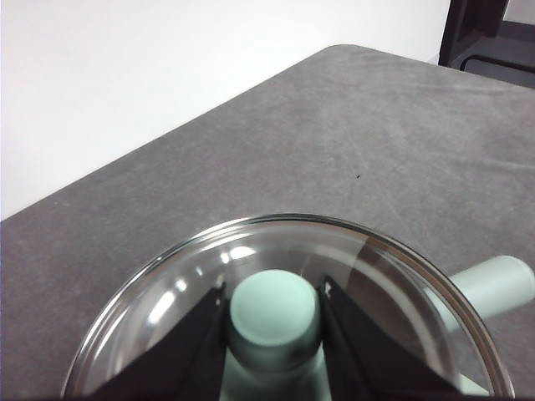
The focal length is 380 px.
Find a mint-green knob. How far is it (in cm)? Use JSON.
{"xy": [273, 327], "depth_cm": 10.1}
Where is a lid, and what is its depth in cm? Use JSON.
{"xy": [404, 292], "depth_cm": 17.3}
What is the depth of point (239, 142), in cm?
55.9
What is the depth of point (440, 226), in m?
0.416
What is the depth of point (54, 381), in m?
0.312
